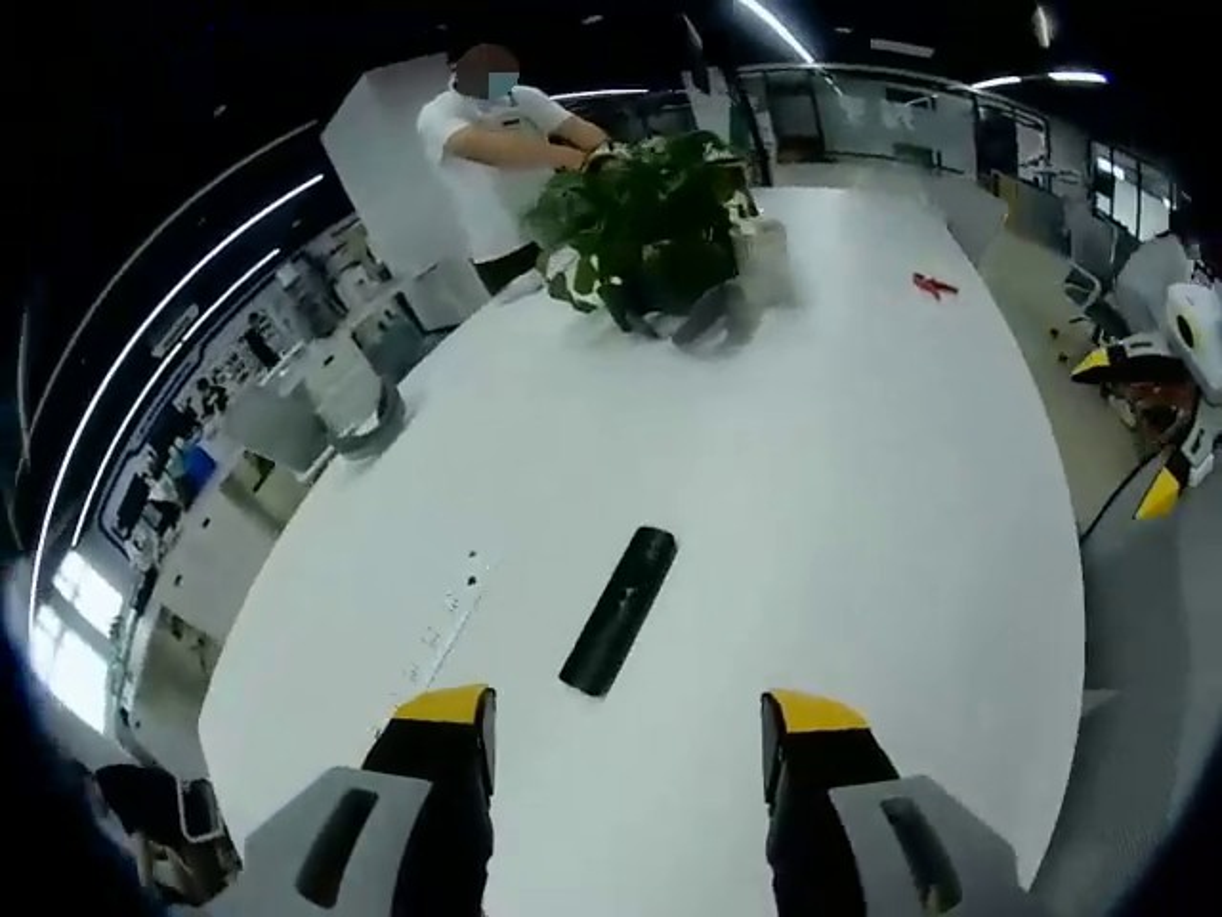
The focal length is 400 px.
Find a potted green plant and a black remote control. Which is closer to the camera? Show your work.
Potted green plant: pixel (650, 220), depth ≈ 46.0 cm
Black remote control: pixel (621, 610), depth ≈ 31.4 cm
Depths: 31.4 < 46.0
Closer: black remote control
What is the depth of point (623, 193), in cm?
42.9
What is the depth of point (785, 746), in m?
0.075
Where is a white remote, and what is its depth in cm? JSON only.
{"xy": [443, 623], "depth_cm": 36.3}
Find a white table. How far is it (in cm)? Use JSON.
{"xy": [839, 459], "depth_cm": 35.4}
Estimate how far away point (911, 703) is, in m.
0.207
